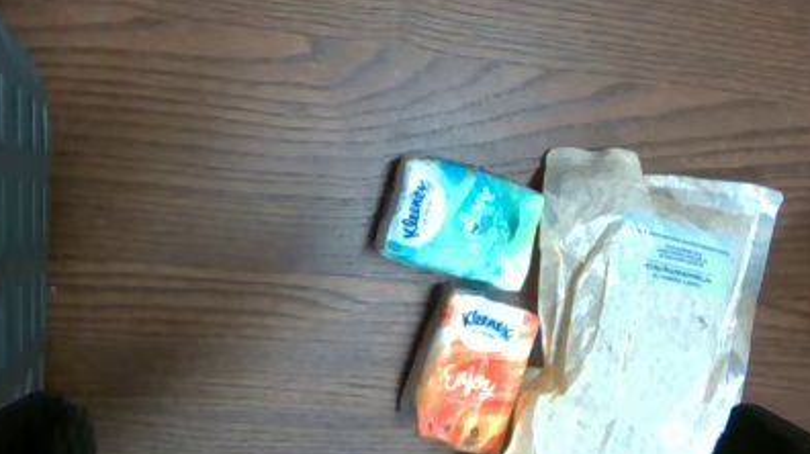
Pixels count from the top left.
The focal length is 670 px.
Input: Suppose a hand presses on the camera-view right side of the orange pack @ (479, 340) and shoves it sideways; will the orange pack @ (479, 340) go toward the gripper or away from the gripper?
Output: Toward the gripper.
Input: In pixel coordinates with the origin at the top-left and y increasing downward, which has the smaller y value: the orange pack @ (479, 340) or the teal pack @ (461, 225)?
Output: The teal pack.
Input: If you swept your eyes up from the bottom edge of the picture, which of the teal pack @ (461, 225) or the orange pack @ (479, 340) would you come to first?
Output: The orange pack.
